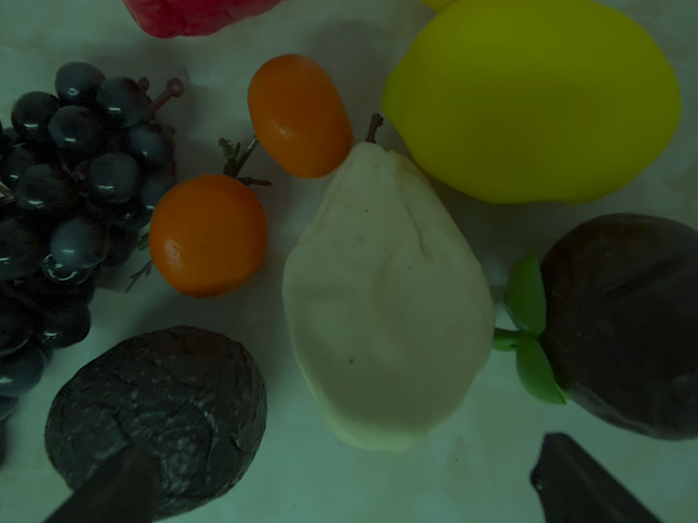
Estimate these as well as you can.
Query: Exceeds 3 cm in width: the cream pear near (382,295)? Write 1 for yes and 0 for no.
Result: 1
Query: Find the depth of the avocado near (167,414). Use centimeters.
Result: 13.0 cm.
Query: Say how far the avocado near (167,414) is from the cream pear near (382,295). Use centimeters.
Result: 7.1 cm.
